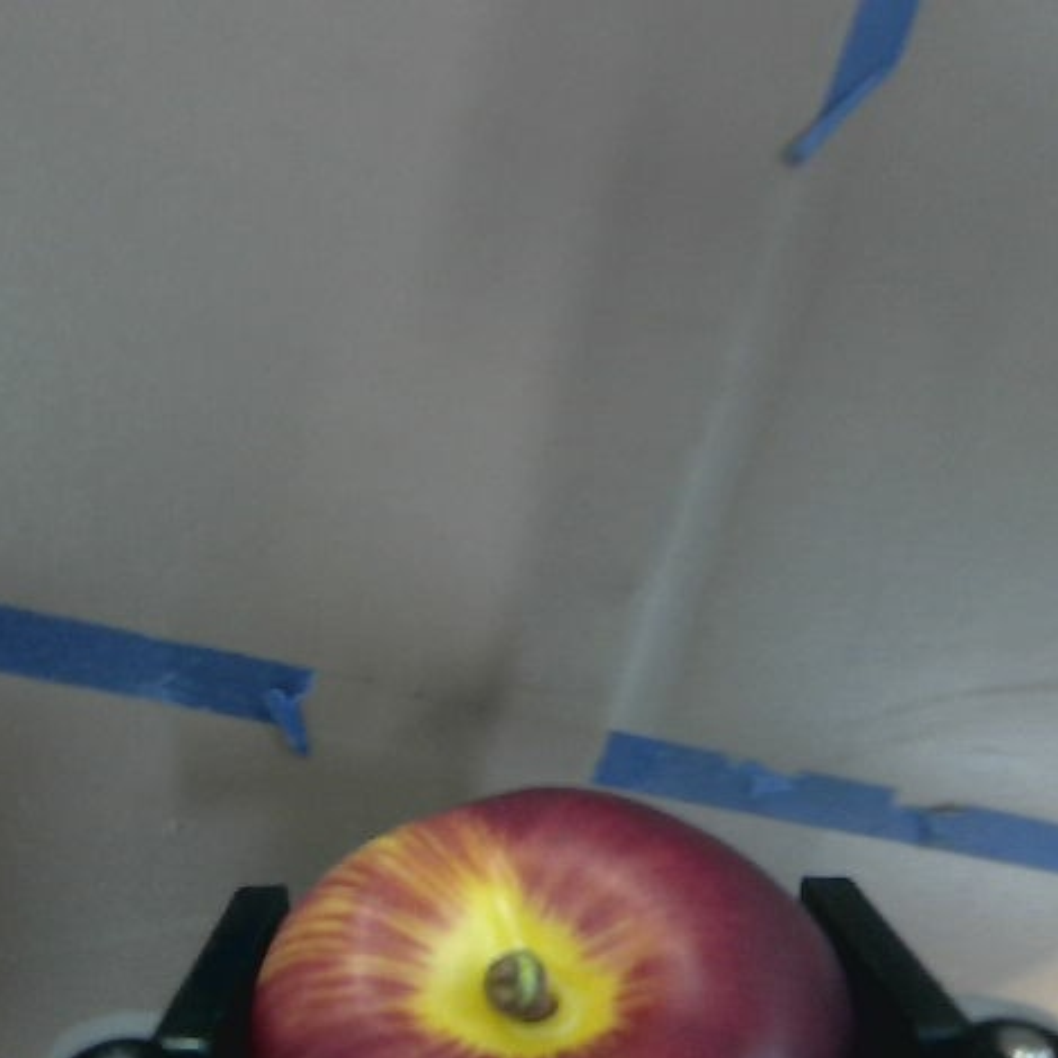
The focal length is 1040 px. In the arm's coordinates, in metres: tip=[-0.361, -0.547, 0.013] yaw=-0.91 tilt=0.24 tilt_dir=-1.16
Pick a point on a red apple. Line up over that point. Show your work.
Red apple: pixel (543, 933)
Spot straight below the gripper: (506, 866)
Offset right in the picture: about -0.009 m (measured parallel to the ground, though from here the point appears right of the landing spot)
Offset up in the picture: about 0.017 m (measured parallel to the ground, though from here the point appears below the landing spot)
Picture right, in the arm's axes = (cos(yaw), sin(yaw)) = (cos(-0.91), sin(-0.91)) = (0.614, -0.790)
Picture up, in the arm's axes = (-sin(yaw), cos(yaw)) = (0.790, 0.614)
Move = offset right * picture right + offset up * picture up = -0.009 * (0.614, -0.790) + 0.017 * (0.790, 0.614) = (0.008, 0.018) m
Target = tip + move = (-0.361, -0.547) + (0.008, 0.018) = (-0.353, -0.529) m
Length of the move = sqrt(0.008^2 + 0.018^2) = 0.01970 m
Lined up already (within 0.02 m)? 0.01970 < 0.02, so yes
